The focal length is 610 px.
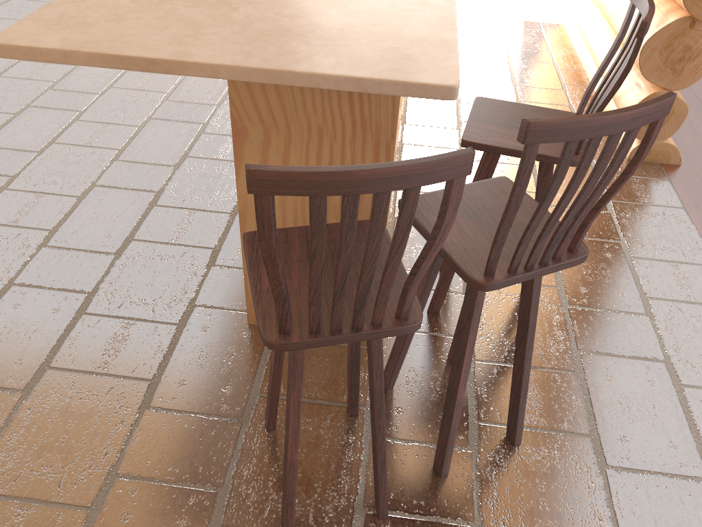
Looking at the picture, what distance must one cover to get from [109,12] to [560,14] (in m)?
5.39

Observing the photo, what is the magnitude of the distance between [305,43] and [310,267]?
29.3 inches

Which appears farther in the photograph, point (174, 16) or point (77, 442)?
point (77, 442)

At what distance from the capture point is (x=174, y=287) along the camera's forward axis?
271 centimetres

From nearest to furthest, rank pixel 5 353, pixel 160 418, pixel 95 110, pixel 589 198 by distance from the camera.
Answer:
1. pixel 589 198
2. pixel 160 418
3. pixel 5 353
4. pixel 95 110

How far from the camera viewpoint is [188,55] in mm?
1521

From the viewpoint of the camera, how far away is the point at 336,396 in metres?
2.29

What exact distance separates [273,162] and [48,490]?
4.20 ft

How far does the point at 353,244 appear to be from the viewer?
114 centimetres

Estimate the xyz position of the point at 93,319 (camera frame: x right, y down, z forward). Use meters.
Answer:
(-1.07, 0.23, 2.53)

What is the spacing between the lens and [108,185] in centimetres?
331

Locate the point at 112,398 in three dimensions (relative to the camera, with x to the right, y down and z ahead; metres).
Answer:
(-0.87, 0.49, 2.23)

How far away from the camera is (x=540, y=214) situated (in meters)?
1.40

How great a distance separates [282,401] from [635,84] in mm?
2962

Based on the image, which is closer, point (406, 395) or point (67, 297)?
point (406, 395)

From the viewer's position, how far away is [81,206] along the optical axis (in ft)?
10.3

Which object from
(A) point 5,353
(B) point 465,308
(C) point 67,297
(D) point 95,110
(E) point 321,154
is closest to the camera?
(B) point 465,308

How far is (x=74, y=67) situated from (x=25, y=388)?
3064 mm

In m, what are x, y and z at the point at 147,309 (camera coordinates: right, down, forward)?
(-0.87, 0.19, 2.60)

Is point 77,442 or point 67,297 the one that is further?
point 67,297

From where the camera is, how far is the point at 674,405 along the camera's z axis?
2.33 metres

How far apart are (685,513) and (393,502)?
0.96 m

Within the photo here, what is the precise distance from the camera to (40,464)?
2013 millimetres
